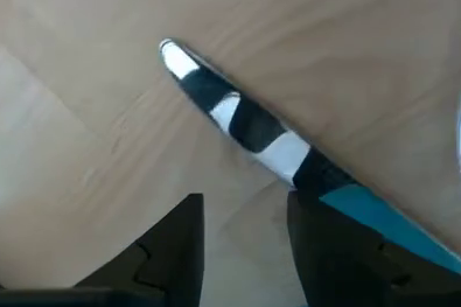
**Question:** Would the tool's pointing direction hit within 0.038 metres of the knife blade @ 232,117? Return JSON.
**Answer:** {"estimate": true}

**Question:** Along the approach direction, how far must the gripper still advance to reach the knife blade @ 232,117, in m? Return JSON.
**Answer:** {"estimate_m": 0.014}

